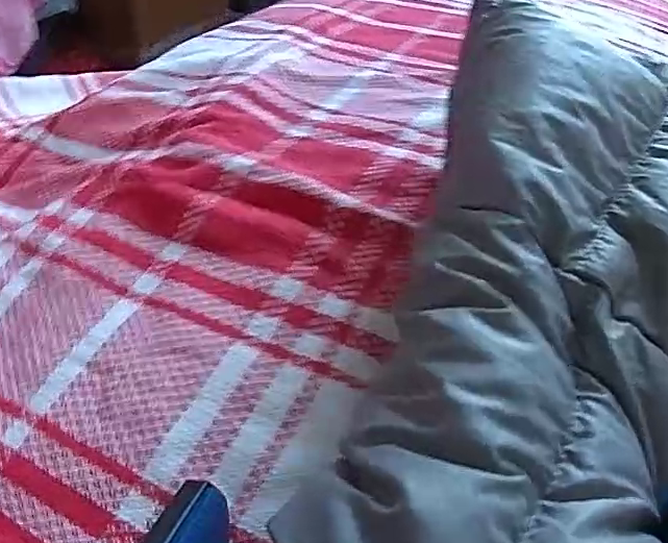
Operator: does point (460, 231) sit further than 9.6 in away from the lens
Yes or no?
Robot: no
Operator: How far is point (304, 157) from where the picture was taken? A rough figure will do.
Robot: 21 cm
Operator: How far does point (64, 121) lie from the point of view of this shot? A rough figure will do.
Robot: 24 cm
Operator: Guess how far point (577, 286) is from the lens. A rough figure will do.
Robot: 12 cm
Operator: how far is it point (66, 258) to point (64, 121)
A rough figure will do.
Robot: 9 cm
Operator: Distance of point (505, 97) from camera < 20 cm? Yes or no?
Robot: yes
